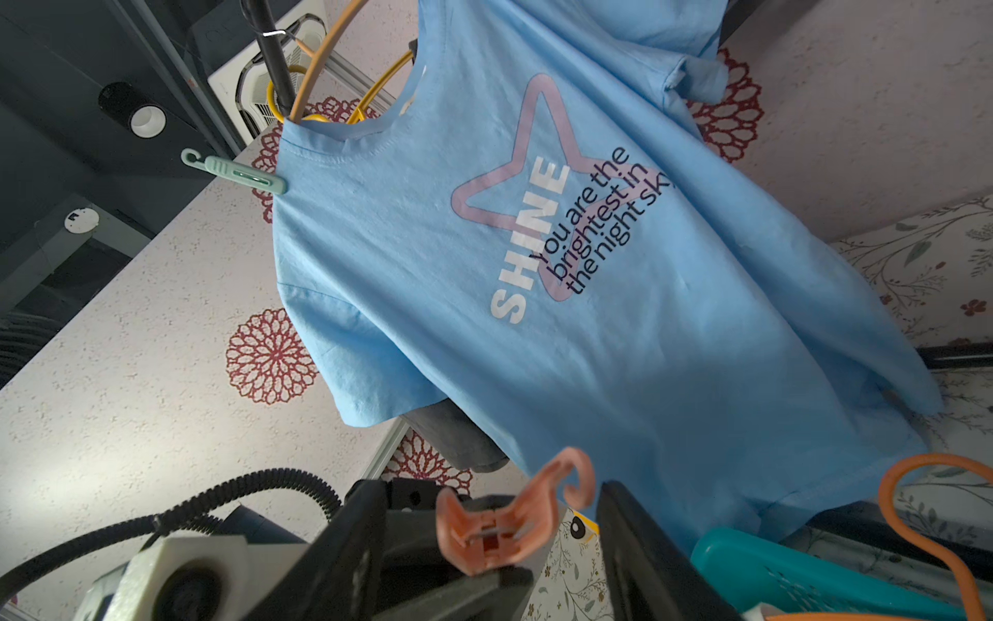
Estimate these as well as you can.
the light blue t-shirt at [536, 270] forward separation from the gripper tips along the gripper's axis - 236mm.
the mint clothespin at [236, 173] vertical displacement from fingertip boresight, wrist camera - Up by 50mm.
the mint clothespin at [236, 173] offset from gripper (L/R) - Left by 214mm.
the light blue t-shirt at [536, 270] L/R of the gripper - Right.
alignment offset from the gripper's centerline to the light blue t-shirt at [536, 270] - Right by 38mm / down by 29mm.
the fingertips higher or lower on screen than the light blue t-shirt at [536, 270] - Lower.
